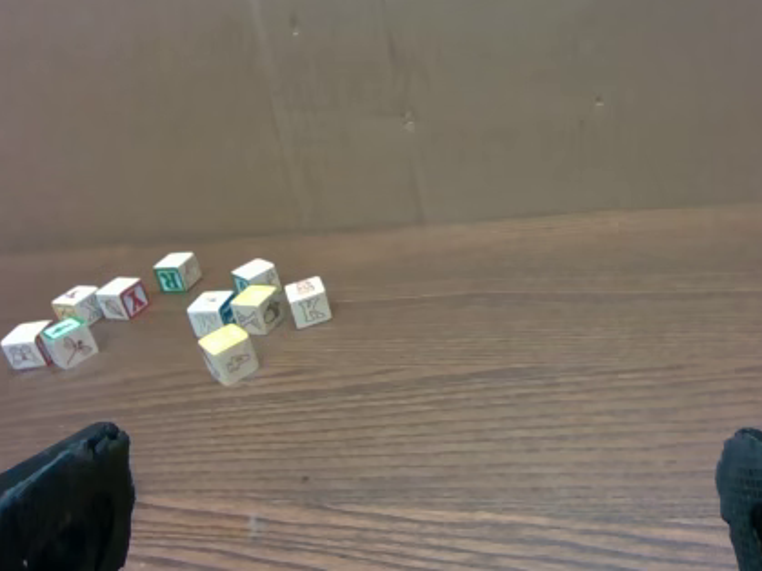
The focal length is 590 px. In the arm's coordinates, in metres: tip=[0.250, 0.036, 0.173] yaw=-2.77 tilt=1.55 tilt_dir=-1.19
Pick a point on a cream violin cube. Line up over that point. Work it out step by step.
Cream violin cube: at (259, 308)
Spot straight below the gripper: below the picture
Gap right in the picture: about -0.179 m
Gap up in the picture: about 0.344 m
Picture right, in the arm's axes = (cos(yaw), sin(yaw)) = (cos(-2.77), sin(-2.77)) = (-0.932, -0.363)
Picture up, in the arm's axes = (-sin(yaw), cos(yaw)) = (0.363, -0.932)
Move = gap right * picture right + gap up * picture up = -0.179 * (-0.932, -0.363) + 0.344 * (0.363, -0.932) = (0.292, -0.256) m
Goal = tip + move = (0.250, 0.036) + (0.292, -0.256) = (0.542, -0.220) m
Length of the move = sqrt(0.292^2 + (-0.256)^2) = 0.388 m
Lined up before the move (within 0.02 m)? 0.388 >= 0.02, so no
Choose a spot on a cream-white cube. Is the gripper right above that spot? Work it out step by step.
Cream-white cube: at (304, 291)
Spot straight below the gripper: below the picture
Gap right in the picture: about -0.142 m
Gap up in the picture: about 0.355 m
Picture right, in the arm's axes = (cos(yaw), sin(yaw)) = (cos(-2.77), sin(-2.77)) = (-0.932, -0.363)
Picture up, in the arm's axes = (-sin(yaw), cos(yaw)) = (0.363, -0.932)
Move = gap right * picture right + gap up * picture up = -0.142 * (-0.932, -0.363) + 0.355 * (0.363, -0.932) = (0.261, -0.279) m
Goal = tip + move = (0.250, 0.036) + (0.261, -0.279) = (0.511, -0.243) m
Length of the move = sqrt(0.261^2 + (-0.279)^2) = 0.382 m
Lined up (within 0.02 m)? 0.382 >= 0.02, so no
